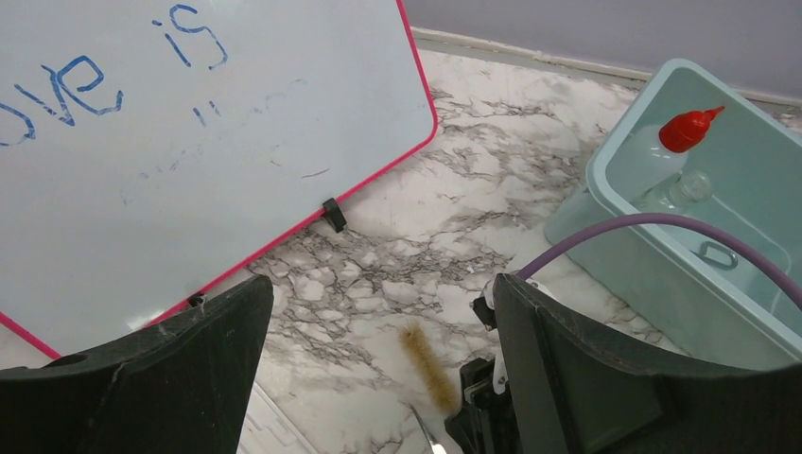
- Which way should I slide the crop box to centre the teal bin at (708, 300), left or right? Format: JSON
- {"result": "right"}
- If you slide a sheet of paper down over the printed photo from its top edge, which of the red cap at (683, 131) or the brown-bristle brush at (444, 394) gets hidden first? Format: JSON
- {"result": "the red cap"}
